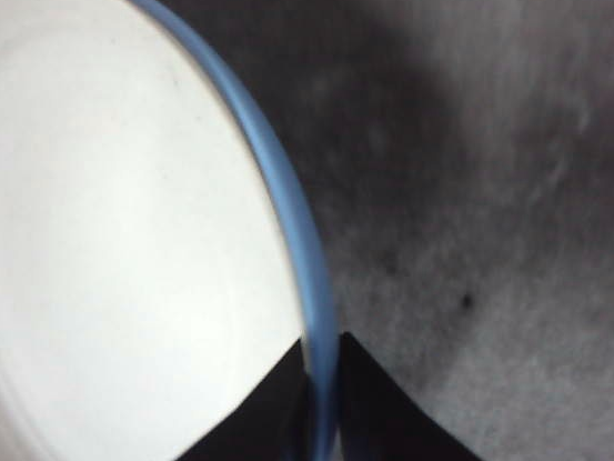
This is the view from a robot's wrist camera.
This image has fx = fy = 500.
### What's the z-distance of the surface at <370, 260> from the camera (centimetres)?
That's 15.6 cm.

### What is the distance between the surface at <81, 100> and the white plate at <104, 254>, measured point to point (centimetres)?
It's about 5.1 cm.

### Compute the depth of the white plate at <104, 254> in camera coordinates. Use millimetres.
Roughly 175 mm.

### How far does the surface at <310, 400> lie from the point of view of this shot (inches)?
Roughly 3.9 in from the viewpoint.

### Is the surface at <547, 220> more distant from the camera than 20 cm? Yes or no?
no

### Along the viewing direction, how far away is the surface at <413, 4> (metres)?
Its depth is about 0.136 m.

